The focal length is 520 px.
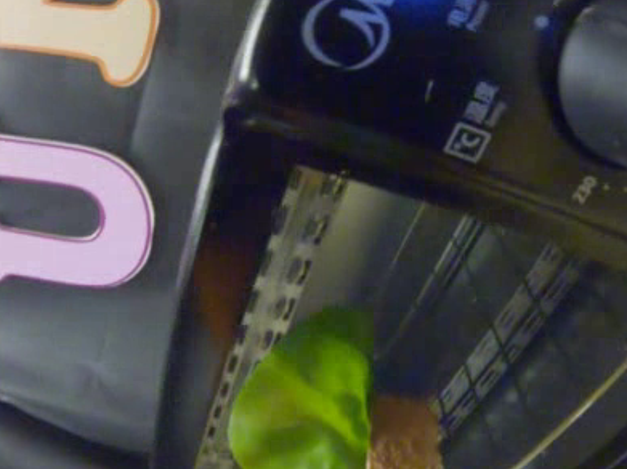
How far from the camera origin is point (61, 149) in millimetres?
579

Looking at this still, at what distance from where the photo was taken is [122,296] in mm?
732

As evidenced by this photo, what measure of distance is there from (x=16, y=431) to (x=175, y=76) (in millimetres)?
793

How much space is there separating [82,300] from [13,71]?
398 millimetres

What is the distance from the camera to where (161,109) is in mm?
557

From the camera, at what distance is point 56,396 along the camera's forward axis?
0.860 metres

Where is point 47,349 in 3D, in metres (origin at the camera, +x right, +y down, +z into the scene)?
(-0.458, 0.209, 0.794)

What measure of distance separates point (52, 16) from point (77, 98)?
116 mm

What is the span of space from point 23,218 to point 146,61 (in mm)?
308

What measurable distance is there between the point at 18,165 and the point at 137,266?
0.230m

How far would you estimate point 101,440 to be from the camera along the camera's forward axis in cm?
85.3

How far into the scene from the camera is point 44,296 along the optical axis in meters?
0.729

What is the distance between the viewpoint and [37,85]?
0.522 m

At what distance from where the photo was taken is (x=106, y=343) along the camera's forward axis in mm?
786

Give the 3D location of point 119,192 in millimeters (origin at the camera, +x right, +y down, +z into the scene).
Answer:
(-241, -64, 624)

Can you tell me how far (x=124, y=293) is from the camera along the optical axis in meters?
0.728

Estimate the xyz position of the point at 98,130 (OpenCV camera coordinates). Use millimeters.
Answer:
(-249, -144, 566)

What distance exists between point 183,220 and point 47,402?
0.551 m
